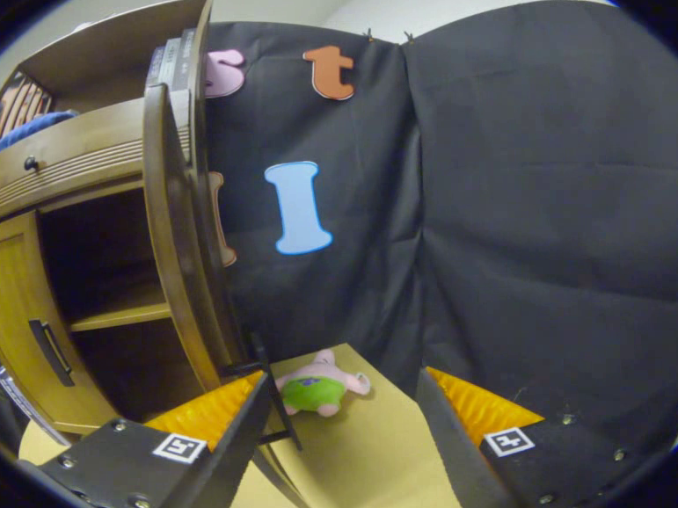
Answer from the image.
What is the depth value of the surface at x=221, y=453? 2.6 inches
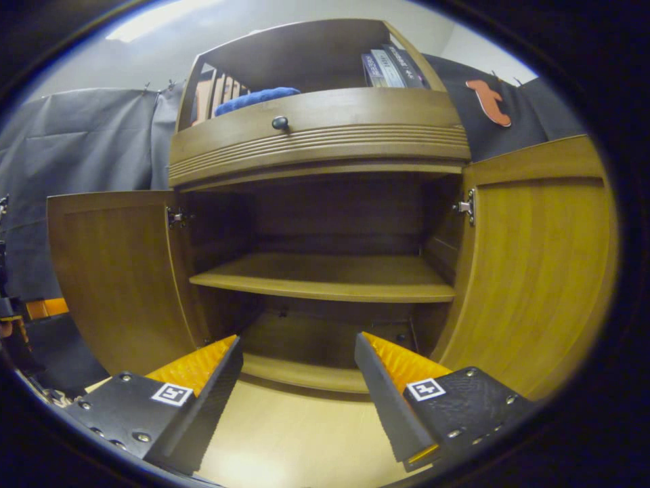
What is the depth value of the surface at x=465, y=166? 10.0 inches
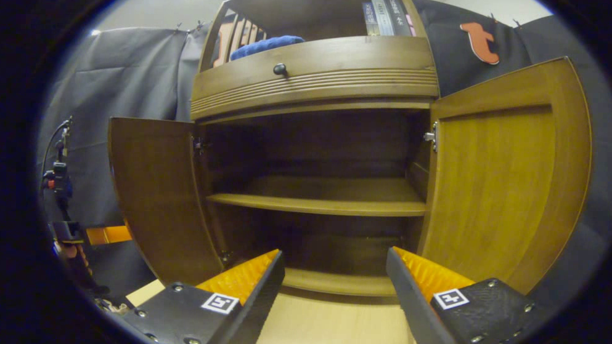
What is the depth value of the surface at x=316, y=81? 12.7 inches
